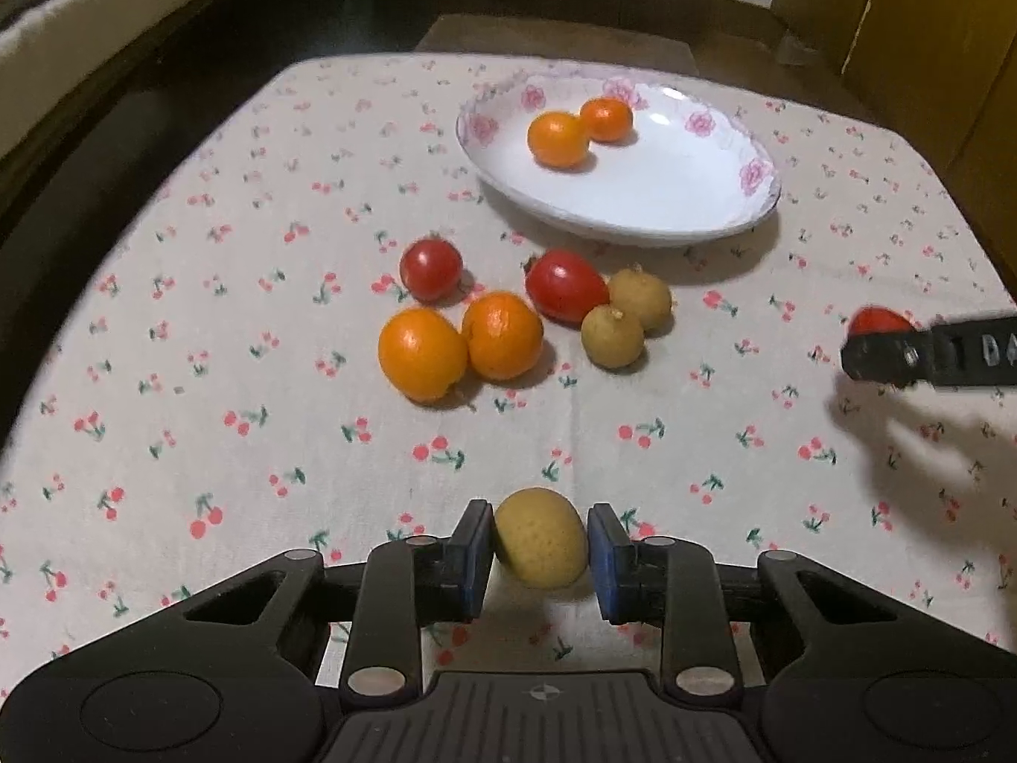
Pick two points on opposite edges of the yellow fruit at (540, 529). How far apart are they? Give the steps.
Physical span ~ 2.9 cm
Opposite edges: (534, 487), (550, 592)
Apparent span = sqrt((550 - 534)**2 + (592 - 487)**2) = 106 px
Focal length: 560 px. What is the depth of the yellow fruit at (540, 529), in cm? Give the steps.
Distance = focal length * physical span / apparent span = 560 * 2.9 / 106 = 15.3 cm
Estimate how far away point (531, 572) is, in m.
0.14
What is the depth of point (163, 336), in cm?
22.1
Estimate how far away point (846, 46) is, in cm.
92.8
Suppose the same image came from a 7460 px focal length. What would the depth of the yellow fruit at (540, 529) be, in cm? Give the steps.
Distance = focal length * physical span / apparent span = 7460 * 2.9 / 106 = 204.1 cm
